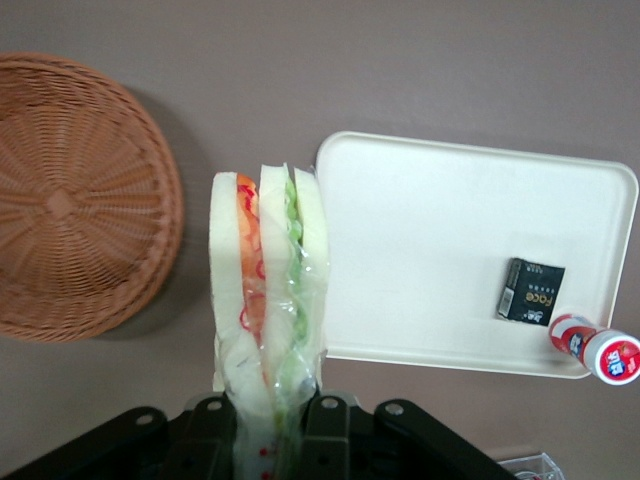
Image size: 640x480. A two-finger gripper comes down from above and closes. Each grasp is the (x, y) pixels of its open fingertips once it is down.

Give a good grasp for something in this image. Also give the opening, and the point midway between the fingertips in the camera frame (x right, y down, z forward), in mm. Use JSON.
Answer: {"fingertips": [[519, 325], [536, 255]], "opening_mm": 87, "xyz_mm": [247, 55, 465]}

